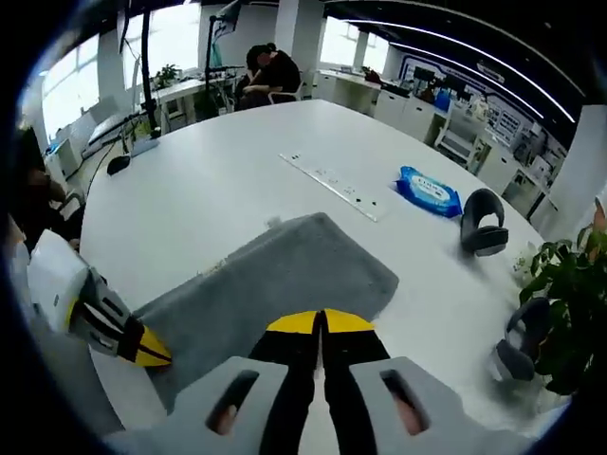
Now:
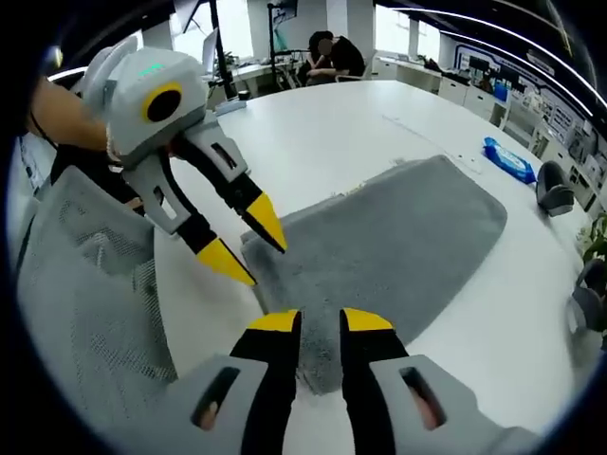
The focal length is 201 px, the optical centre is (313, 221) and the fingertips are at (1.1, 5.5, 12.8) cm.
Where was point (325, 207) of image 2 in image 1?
[185, 291]
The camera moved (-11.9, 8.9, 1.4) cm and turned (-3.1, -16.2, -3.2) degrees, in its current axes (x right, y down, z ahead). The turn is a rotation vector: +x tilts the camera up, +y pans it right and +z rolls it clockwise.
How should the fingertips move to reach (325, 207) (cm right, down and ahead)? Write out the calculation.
In image 1: (185, 291)
Lens distortion: too large to triangulate
Depth by eye ≈ 25.3 cm
Right of the camera = (x − centre x) × depth / focal length = (325 − 313) × 25.3 / 201 = 1.5 cm
Down from the camera = (y − centre y) × depth / focal length = (207 − 221) × 25.3 / 201 = -1.8 cm
Offset = (right, down, depth) − fingertips = (1.5, -1.8, 25.3) − (1.1, 5.5, 12.8) = (0.4, -7.3, 12.5) cm
Between the fingers? no
